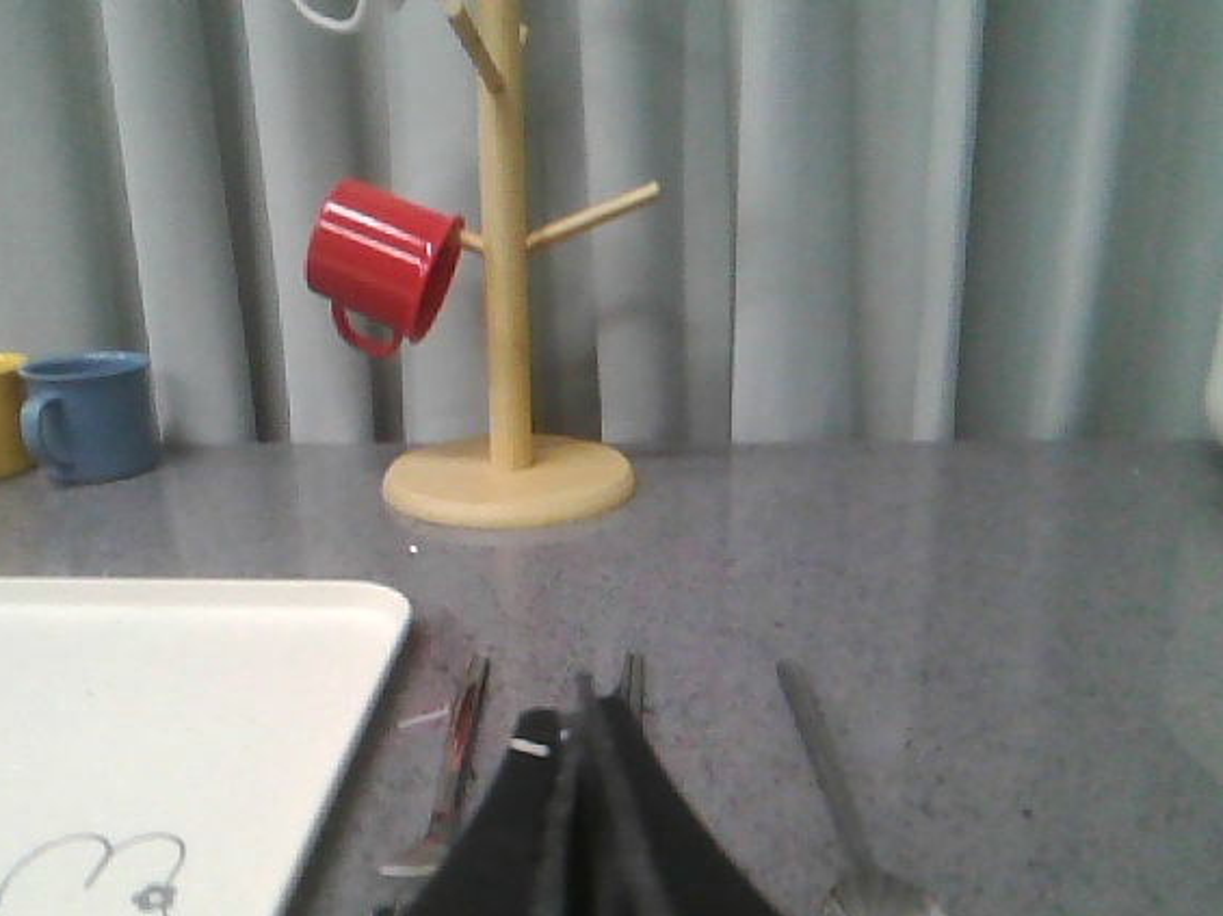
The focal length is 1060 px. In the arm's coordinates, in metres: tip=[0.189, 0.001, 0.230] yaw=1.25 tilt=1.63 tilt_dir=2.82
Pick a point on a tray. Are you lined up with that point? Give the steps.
Tray: at (113, 759)
Where the gripper would land if lowered vertically: below the image
Offset right in the image ≈ -0.161 m
Offset up in the image ≈ 0.211 m
Image right, in the arm's axes = (cos(yaw), sin(yaw)) = (cos(1.25), sin(1.25)) = (0.315, 0.949)
Image up, in the arm's axes = (-sin(yaw), cos(yaw)) = (-0.949, 0.315)
Move = offset right × image right + offset up × image up = -0.161 × (0.315, 0.949) + 0.211 × (-0.949, 0.315) = (-0.251, -0.086) m
Goal = tip + move = (0.189, 0.001) + (-0.251, -0.086) = (-0.062, -0.085) m
Distance to move = √((-0.251)² + (-0.086)²) = 0.265 m
Lined up (within 0.02 m)? 0.265 ≥ 0.02, so no
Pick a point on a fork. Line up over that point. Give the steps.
Fork: at (459, 748)
Where the gripper would land if lowered vertically: below the image
Offset right in the image ≈ -0.046 m
Offset up in the image ≈ 0.215 m
Image right, in the arm's axes = (cos(yaw), sin(yaw)) = (cos(1.25), sin(1.25)) = (0.315, 0.949)
Image up, in the arm's axes = (-sin(yaw), cos(yaw)) = (-0.949, 0.315)
Move = offset right × image right + offset up × image up = -0.046 × (0.315, 0.949) + 0.215 × (-0.949, 0.315) = (-0.219, 0.024) m
Goal = tip + move = (0.189, 0.001) + (-0.219, 0.024) = (-0.030, 0.025) m
Distance to move = √((-0.219)² + 0.024²) = 0.220 m
Lined up before moving (within 0.02 m)? 0.220 ≥ 0.02, so no
